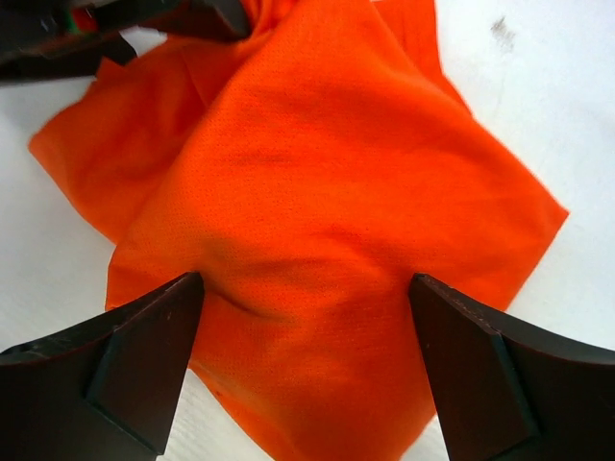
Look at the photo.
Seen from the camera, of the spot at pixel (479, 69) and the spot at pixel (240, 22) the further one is the spot at pixel (479, 69).
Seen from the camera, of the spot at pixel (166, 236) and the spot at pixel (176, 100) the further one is the spot at pixel (176, 100).
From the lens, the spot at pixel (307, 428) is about 139 millimetres away.
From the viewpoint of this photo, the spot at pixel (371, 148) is 157 millimetres away.
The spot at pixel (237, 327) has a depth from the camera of 144 millimetres.
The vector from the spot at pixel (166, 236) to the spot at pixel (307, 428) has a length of 88 millimetres.
